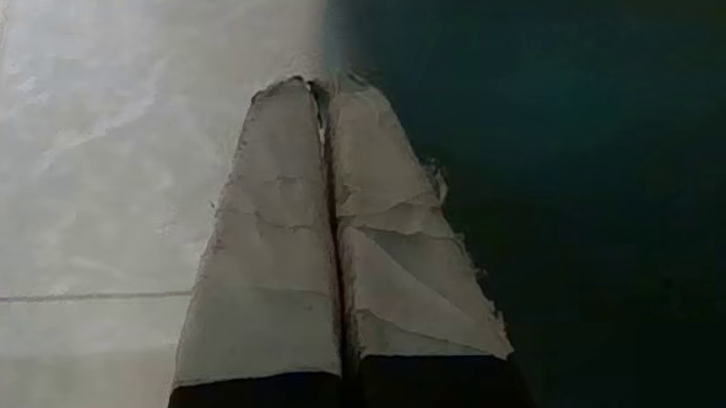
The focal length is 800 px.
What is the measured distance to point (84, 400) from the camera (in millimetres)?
797

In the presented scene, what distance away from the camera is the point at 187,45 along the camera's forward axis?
119.9cm

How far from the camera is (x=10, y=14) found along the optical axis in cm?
118.4

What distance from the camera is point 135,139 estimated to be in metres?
1.051

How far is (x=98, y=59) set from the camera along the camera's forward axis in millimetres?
1146

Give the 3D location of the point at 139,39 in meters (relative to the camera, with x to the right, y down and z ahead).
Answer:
(-0.348, -0.256, 1.190)

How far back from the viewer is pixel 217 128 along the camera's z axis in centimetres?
109.2

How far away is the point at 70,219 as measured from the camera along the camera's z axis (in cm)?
94.2

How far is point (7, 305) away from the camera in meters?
0.852

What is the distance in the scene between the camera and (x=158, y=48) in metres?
1.184

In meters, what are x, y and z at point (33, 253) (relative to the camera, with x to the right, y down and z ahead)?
(-0.390, 0.059, 0.903)
